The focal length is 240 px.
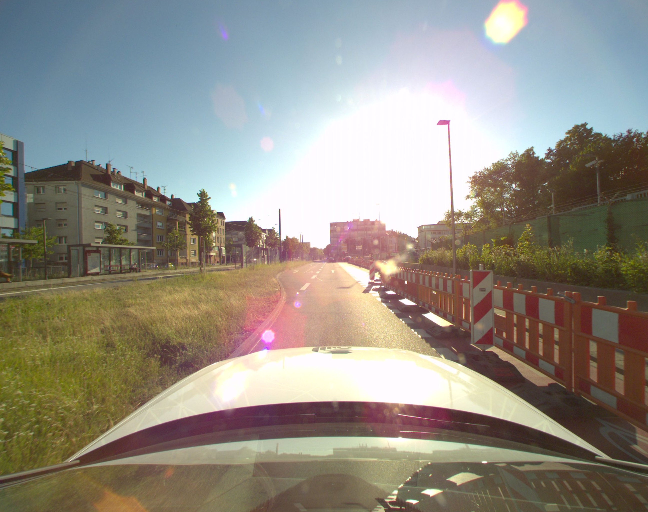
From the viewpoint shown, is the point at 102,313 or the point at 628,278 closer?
the point at 628,278

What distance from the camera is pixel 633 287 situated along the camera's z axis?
15.0 feet

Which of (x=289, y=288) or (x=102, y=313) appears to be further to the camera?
(x=289, y=288)

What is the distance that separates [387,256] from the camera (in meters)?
65.3

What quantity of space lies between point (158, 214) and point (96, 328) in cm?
6445

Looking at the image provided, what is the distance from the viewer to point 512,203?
138 ft

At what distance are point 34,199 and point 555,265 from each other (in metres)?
64.4

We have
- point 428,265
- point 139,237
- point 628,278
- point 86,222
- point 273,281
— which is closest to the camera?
point 628,278

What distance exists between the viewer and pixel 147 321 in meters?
5.39

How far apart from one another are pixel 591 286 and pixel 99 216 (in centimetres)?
5982

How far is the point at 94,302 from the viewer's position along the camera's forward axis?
7438mm

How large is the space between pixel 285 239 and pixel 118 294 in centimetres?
3662

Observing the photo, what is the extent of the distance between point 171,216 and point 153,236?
6891mm

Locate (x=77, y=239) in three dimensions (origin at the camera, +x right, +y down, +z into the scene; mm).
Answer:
(-40862, -2404, 39480)

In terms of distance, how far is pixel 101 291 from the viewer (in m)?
9.46

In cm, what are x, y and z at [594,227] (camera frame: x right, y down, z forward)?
(926, -93, 846)

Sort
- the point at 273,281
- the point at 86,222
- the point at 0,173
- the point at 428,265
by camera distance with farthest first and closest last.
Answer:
1. the point at 86,222
2. the point at 428,265
3. the point at 273,281
4. the point at 0,173

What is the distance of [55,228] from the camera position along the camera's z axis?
130ft

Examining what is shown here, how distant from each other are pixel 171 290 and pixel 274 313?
7.03m

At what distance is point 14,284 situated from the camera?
14.4m

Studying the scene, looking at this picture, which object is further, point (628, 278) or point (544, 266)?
point (544, 266)

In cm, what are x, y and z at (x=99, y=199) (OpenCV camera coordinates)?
(-4047, -966, 4275)

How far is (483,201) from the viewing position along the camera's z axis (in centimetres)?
5267
